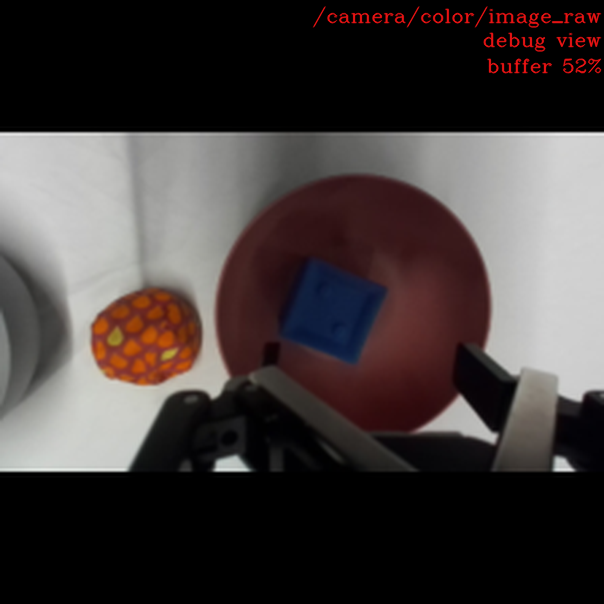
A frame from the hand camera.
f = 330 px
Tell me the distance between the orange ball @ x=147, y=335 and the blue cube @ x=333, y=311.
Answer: About 0.120 m, straight-line.
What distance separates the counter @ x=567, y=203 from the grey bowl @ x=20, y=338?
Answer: They're about 0.409 m apart.
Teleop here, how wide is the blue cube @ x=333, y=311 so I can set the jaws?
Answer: The blue cube @ x=333, y=311: about 0.057 m.
